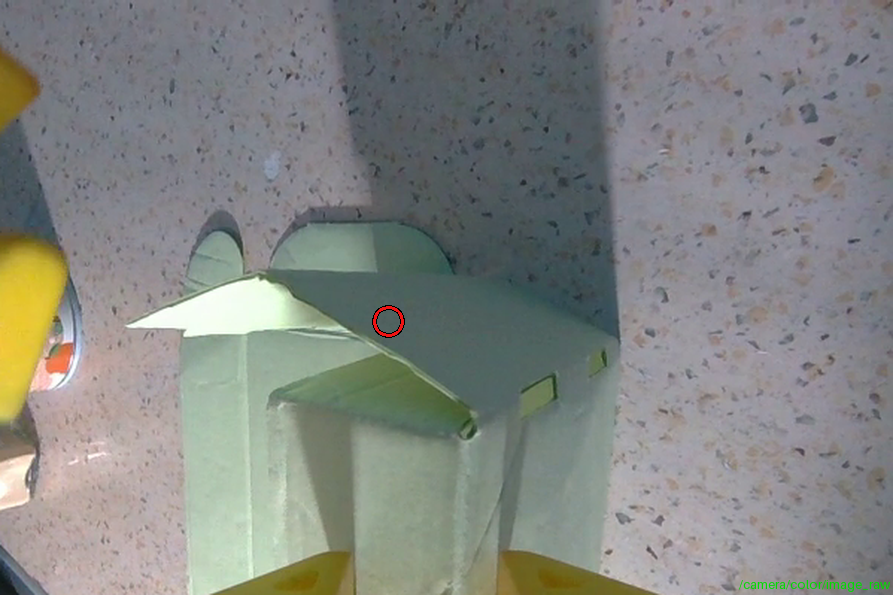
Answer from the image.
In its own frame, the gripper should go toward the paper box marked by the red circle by 0.7 centimetres left and 3.4 centimetres up.
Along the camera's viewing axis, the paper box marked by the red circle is 10.2 centimetres out.
